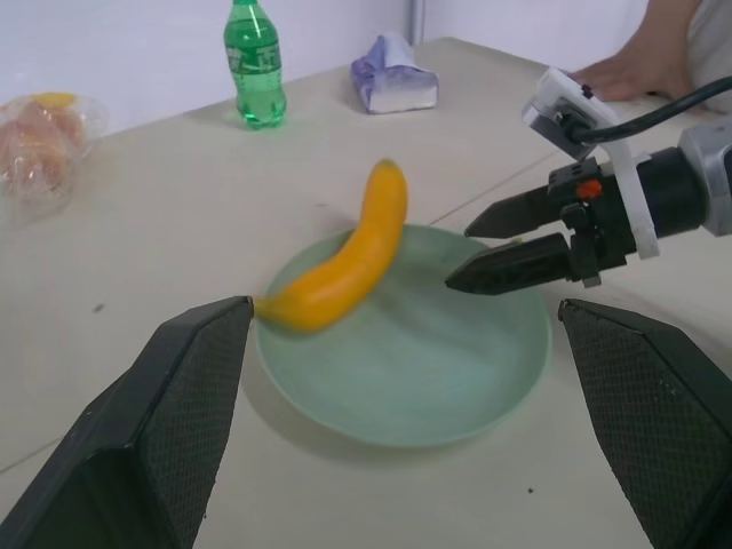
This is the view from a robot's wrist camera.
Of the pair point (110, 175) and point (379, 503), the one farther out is point (110, 175).
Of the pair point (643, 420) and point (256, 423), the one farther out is point (256, 423).
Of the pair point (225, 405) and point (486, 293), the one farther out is point (486, 293).
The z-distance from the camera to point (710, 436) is 6.0 cm.
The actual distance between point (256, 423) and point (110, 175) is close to 36.0 cm.
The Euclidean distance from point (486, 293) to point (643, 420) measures 20.3 cm.
